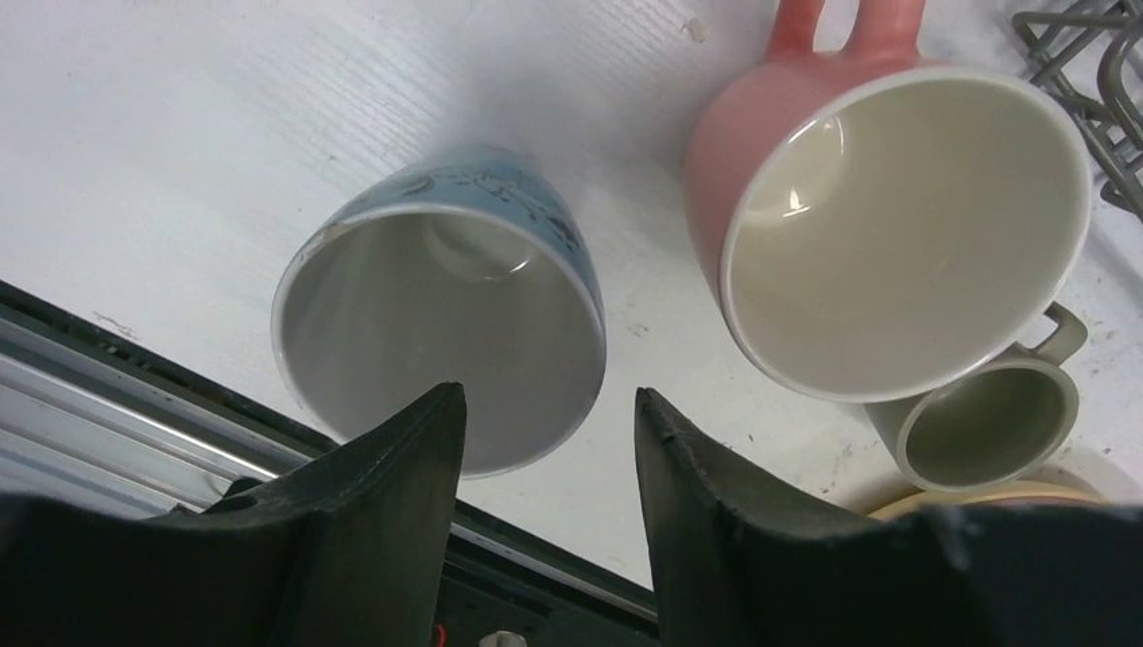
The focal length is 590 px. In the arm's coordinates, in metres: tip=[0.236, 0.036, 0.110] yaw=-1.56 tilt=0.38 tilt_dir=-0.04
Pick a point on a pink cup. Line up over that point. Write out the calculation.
Pink cup: at (891, 181)
Where the gripper would land: (553, 274)
Error right in the image: about 0.113 m
Error up in the image: about 0.038 m
Image right, in the arm's axes = (cos(yaw), sin(yaw)) = (cos(-1.56), sin(-1.56)) = (0.011, -1.000)
Image up, in the arm's axes = (-sin(yaw), cos(yaw)) = (1.000, 0.011)
Move = error right * image right + error up * image up = 0.113 * (0.011, -1.000) + 0.038 * (1.000, 0.011) = (0.039, -0.113) m
Target = tip + move = (0.236, 0.036) + (0.039, -0.113) = (0.275, -0.077) m
Distance to move = sqrt(0.039^2 + (-0.113)^2) = 0.120 m
Lined up already (within 0.02 m)? 0.120 >= 0.02, so no
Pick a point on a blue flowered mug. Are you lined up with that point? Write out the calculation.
Blue flowered mug: at (438, 289)
Where the gripper would land: (553, 274)
Error right in the image: about -0.043 m
Error up in the image: about -0.007 m
Image right, in the arm's axes = (cos(yaw), sin(yaw)) = (cos(-1.56), sin(-1.56)) = (0.011, -1.000)
Image up, in the arm's axes = (-sin(yaw), cos(yaw)) = (1.000, 0.011)
Move = error right * image right + error up * image up = -0.043 * (0.011, -1.000) + (-0.007) * (1.000, 0.011) = (-0.007, 0.043) m
Target = tip + move = (0.236, 0.036) + (-0.007, 0.043) = (0.229, 0.079) m
Distance to move = sqrt((-0.007)^2 + 0.043^2) = 0.044 m
Lined up (within 0.02 m)? 0.044 >= 0.02, so no
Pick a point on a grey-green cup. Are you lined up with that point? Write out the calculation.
Grey-green cup: at (969, 434)
Where the gripper would land: (553, 274)
Error right in the image: about 0.181 m
Error up in the image: about -0.075 m
Image right, in the arm's axes = (cos(yaw), sin(yaw)) = (cos(-1.56), sin(-1.56)) = (0.011, -1.000)
Image up, in the arm's axes = (-sin(yaw), cos(yaw)) = (1.000, 0.011)
Move = error right * image right + error up * image up = 0.181 * (0.011, -1.000) + (-0.075) * (1.000, 0.011) = (-0.073, -0.182) m
Target = tip + move = (0.236, 0.036) + (-0.073, -0.182) = (0.163, -0.146) m
Distance to move = sqrt((-0.073)^2 + (-0.182)^2) = 0.196 m
Lined up (within 0.02 m)? 0.196 >= 0.02, so no
